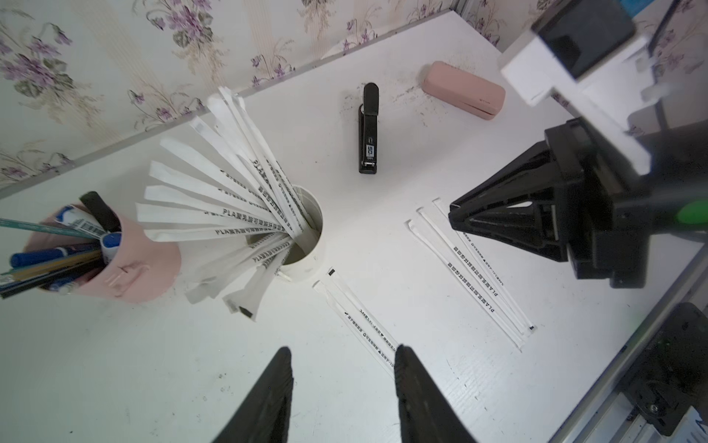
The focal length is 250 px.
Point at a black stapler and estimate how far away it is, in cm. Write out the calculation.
Pixel: (369, 130)
Edges: (366, 174), (369, 82)
Apparent span = √((369 - 366)² + (174 - 82)²) = 92 px
Real span ≈ 15.5 cm
Depth = focal length · real span / apparent span = 250 · 15.5 / 92 = 42.1 cm
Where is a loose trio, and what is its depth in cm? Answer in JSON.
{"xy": [477, 272], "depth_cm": 40.0}
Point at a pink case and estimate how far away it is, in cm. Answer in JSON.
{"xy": [464, 89], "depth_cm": 50.8}
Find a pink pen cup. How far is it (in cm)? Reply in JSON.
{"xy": [134, 268], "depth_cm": 28.1}
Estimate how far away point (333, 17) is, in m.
0.528
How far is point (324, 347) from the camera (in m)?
0.345
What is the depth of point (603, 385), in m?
0.356
